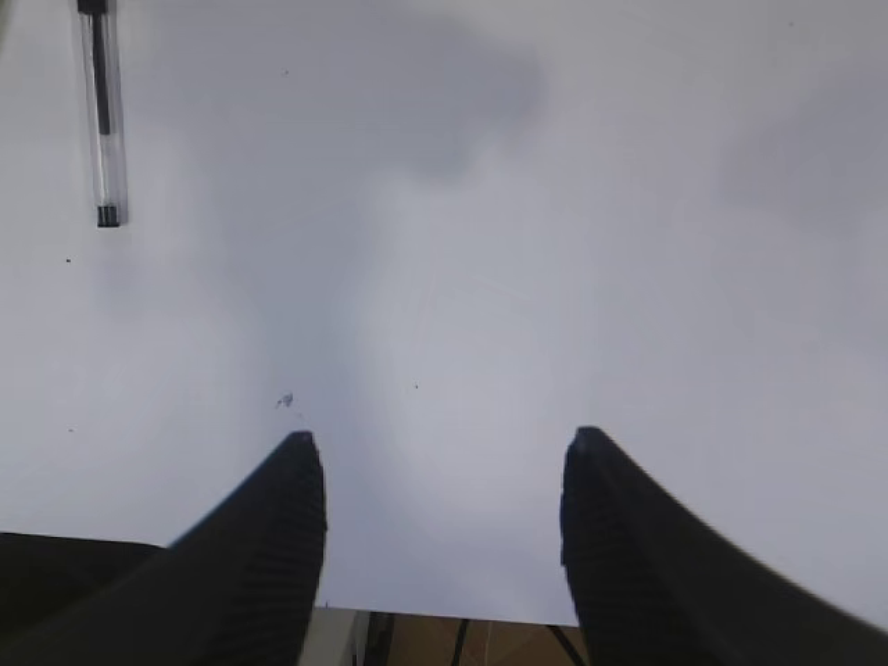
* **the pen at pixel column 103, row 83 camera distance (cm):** 27.3
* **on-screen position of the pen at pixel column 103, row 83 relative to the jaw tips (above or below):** above
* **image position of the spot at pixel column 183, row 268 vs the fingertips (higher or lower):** higher
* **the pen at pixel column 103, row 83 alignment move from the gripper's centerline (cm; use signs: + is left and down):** 13.0, -4.1
